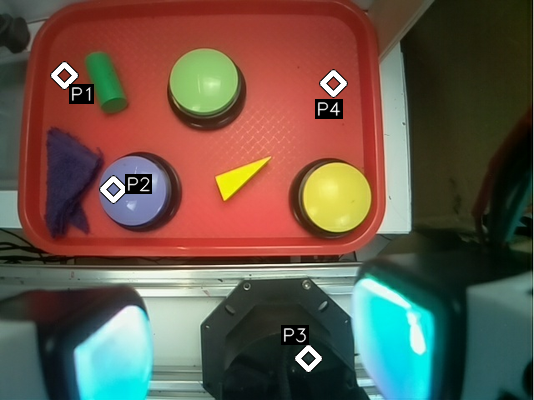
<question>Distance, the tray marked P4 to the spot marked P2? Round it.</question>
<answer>Roughly 26 cm.</answer>
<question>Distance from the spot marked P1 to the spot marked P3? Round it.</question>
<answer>Roughly 38 cm.</answer>
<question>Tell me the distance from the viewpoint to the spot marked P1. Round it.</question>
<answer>Roughly 29 cm.</answer>
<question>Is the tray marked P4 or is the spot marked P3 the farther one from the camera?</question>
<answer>The tray marked P4.</answer>
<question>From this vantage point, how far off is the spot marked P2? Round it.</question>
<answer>Roughly 26 cm.</answer>
